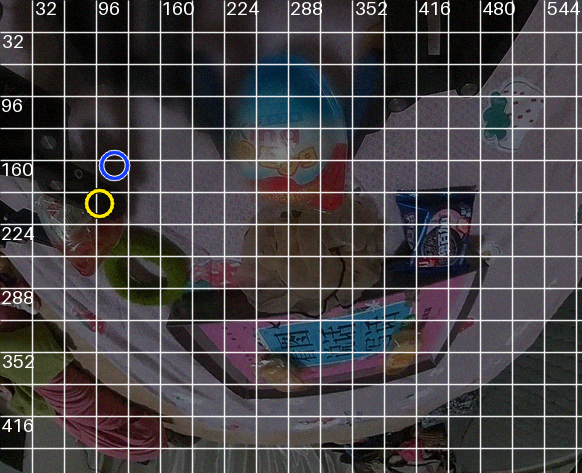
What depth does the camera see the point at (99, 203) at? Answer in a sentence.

I'd say 10.5 cm.

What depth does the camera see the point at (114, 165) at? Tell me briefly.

Somewhere near 13.0 cm.

